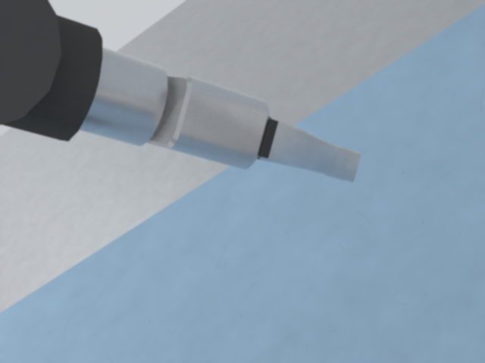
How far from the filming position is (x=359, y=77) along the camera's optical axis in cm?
254.3

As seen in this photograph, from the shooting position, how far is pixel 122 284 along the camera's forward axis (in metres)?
0.90

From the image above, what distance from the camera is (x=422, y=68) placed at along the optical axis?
0.83 meters

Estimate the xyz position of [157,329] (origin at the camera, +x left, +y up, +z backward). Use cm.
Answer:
(7.9, -13.7, -77.9)

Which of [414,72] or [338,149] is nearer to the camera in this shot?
[338,149]

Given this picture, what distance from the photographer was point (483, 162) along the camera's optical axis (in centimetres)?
65.1

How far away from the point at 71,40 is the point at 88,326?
19.39 inches

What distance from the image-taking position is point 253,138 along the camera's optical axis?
0.48m

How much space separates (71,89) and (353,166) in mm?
200

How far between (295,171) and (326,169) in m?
0.30

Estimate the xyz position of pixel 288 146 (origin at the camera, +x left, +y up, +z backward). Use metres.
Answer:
(-0.027, 0.021, -0.503)

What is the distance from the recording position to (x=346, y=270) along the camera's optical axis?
660 millimetres

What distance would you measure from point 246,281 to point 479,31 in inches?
12.95

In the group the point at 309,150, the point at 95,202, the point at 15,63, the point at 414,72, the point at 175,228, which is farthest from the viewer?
the point at 95,202

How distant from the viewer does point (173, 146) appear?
0.46 meters

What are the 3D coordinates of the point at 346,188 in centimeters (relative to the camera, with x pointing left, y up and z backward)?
(-9.2, -0.6, -75.1)

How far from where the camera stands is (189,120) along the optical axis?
0.46 meters

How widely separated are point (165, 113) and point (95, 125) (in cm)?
4.0

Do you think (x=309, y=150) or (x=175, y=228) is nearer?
(x=309, y=150)

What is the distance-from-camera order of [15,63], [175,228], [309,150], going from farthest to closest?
[175,228] → [309,150] → [15,63]

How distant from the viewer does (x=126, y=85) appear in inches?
18.12

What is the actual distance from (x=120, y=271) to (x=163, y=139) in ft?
1.57
